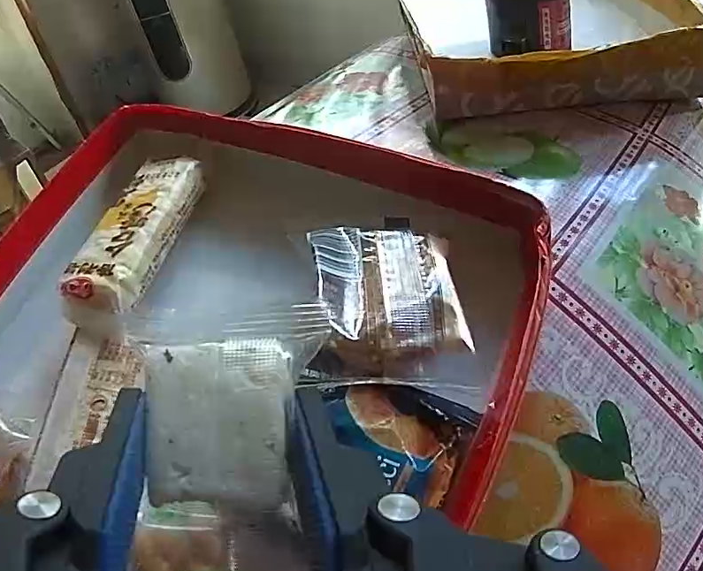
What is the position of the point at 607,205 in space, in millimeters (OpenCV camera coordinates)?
(120, -34, 229)

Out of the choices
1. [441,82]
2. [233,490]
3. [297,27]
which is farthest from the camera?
[297,27]

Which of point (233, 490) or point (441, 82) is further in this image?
point (441, 82)

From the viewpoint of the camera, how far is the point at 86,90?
1.829 meters

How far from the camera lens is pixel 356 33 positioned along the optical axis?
1641mm

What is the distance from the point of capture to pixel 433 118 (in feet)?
0.952

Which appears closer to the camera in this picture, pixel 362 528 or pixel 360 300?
pixel 362 528

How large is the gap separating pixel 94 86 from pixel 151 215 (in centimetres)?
201.7

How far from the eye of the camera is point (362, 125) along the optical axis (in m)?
0.293

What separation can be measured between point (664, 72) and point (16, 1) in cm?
191.4

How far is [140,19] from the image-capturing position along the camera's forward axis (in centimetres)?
160.4

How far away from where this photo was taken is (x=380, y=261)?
7.10 inches

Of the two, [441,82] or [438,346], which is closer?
[438,346]

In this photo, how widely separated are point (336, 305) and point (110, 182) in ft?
0.462

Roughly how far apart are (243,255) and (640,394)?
16.7cm

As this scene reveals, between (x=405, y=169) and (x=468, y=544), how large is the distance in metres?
0.154

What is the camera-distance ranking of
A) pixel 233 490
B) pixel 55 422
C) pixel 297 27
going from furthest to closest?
pixel 297 27 > pixel 55 422 > pixel 233 490

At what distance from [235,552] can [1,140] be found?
6.124ft

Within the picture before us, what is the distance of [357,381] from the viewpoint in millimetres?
167

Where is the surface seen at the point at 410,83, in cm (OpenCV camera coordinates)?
(4.1, -12.3, 32.2)

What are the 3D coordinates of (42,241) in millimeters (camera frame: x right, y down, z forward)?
(-139, -20, 218)

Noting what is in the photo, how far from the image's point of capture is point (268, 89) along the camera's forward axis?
2072 mm

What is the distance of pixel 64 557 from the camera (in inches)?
2.60
